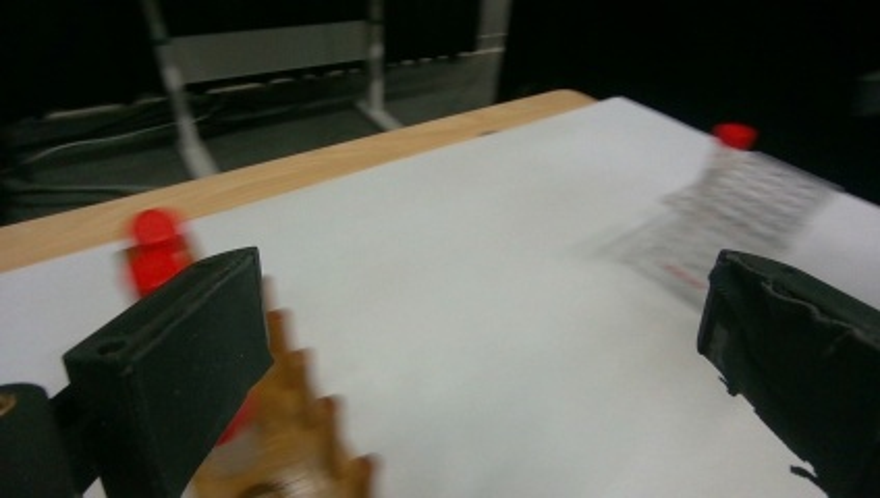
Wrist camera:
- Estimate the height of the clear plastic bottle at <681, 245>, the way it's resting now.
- about 124 mm
